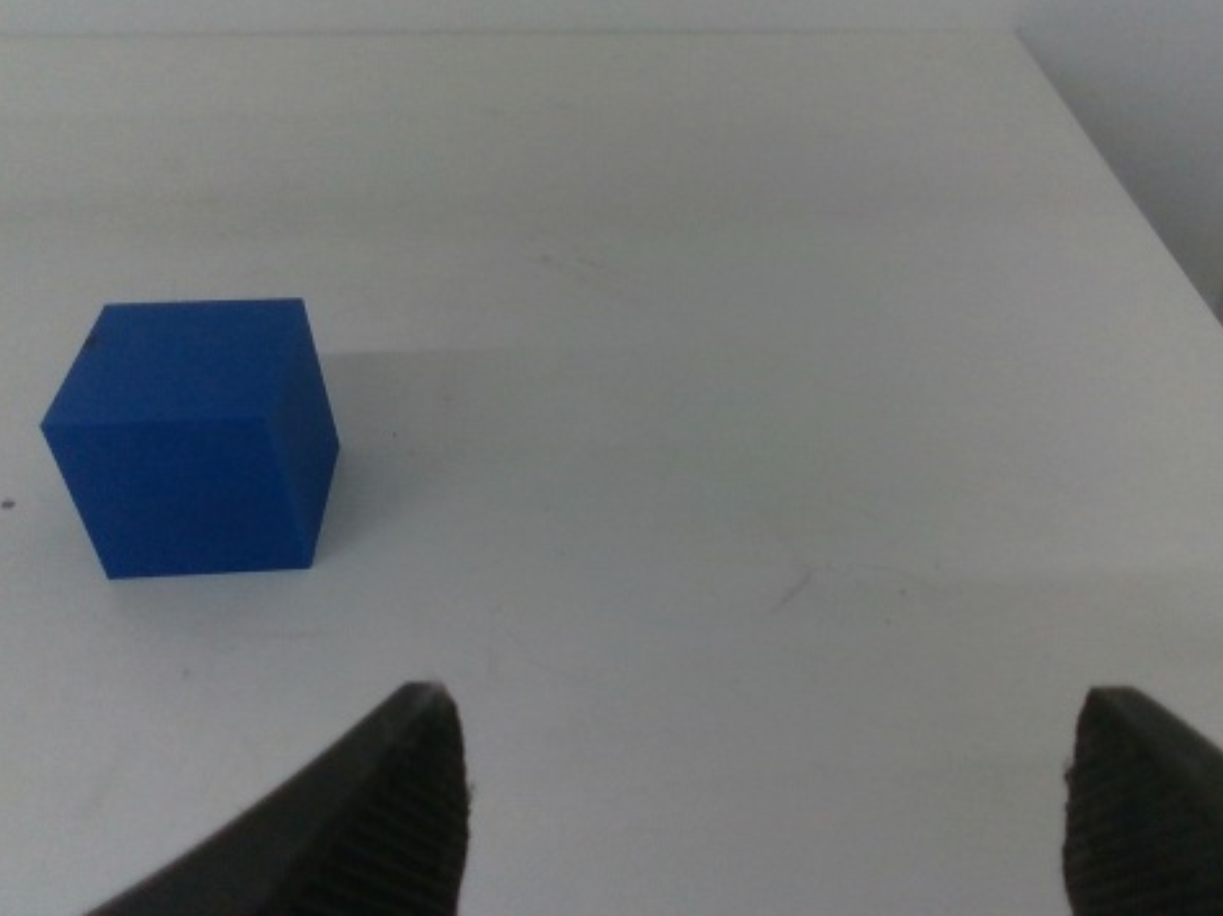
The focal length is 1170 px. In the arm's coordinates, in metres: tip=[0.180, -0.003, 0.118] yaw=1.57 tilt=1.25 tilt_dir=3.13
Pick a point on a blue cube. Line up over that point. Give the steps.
Blue cube: pixel (195, 438)
Where the gripper would land: below the image
Offset right in the image ≈ -0.125 m
Offset up in the image ≈ 0.143 m
Image right, in the arm's axes = (cos(yaw), sin(yaw)) = (cos(1.57), sin(1.57)) = (0.001, 1.000)
Image up, in the arm's axes = (-sin(yaw), cos(yaw)) = (-1.000, 0.001)
Move = offset right * image right + offset up * image up = -0.125 * (0.001, 1.000) + 0.143 * (-1.000, 0.001) = (-0.143, -0.125) m
New position = tip + move = (0.180, -0.003) + (-0.143, -0.125) = (0.037, -0.128) m
Length of the move = sqrt((-0.143)^2 + (-0.125)^2) = 0.190 m
Already lined up (within 0.02 m)? 0.190 >= 0.02, so no
